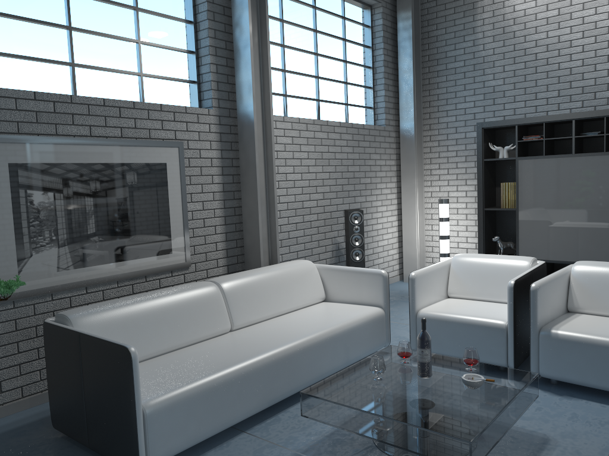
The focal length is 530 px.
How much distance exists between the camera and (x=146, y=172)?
3.95 meters

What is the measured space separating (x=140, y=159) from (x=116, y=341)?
1.83 metres

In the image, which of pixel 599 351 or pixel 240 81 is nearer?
pixel 599 351

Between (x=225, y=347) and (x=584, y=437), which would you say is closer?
(x=584, y=437)

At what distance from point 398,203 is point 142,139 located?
3.83 metres

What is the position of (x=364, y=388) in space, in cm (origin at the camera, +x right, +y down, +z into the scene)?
(31, 82, 269)

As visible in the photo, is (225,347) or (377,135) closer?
(225,347)

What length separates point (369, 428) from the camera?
251 cm

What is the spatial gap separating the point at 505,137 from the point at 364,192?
1.70 metres

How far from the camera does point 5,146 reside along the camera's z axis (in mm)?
3191

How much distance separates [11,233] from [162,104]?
1.46 meters

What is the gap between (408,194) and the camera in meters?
6.68

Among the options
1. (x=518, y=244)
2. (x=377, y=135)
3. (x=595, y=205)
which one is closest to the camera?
(x=595, y=205)

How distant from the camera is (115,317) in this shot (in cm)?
298

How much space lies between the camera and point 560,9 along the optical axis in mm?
5662

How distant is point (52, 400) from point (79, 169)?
4.93ft

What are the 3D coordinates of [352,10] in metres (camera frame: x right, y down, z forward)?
(0.58, -2.61, 6.32)

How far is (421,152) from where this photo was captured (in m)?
6.73

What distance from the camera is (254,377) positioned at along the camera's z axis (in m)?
2.94

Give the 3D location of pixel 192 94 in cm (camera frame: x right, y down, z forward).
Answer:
(-96, -115, 453)

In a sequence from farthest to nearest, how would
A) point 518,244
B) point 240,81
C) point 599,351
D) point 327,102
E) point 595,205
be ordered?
point 327,102, point 518,244, point 595,205, point 240,81, point 599,351

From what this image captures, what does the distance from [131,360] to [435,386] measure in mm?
1488

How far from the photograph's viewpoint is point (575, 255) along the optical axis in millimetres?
5259
